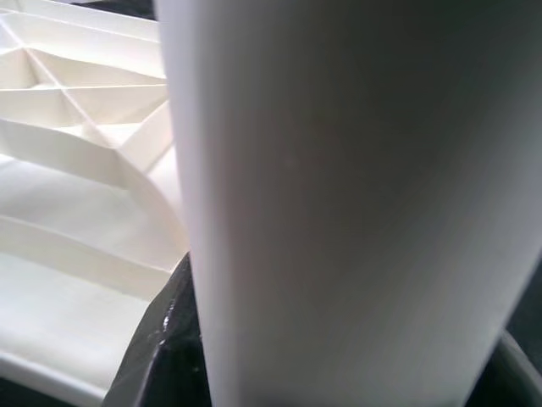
The spot at (306, 54) is how far from the camera? A rough figure will do.
about 4 centimeters
Estimate the distance from the camera to the spot at (240, 19). A rough figure will do.
about 4 centimeters
What's the depth of the spot at (195, 297) in this frame? A rough figure will do.
about 6 centimeters
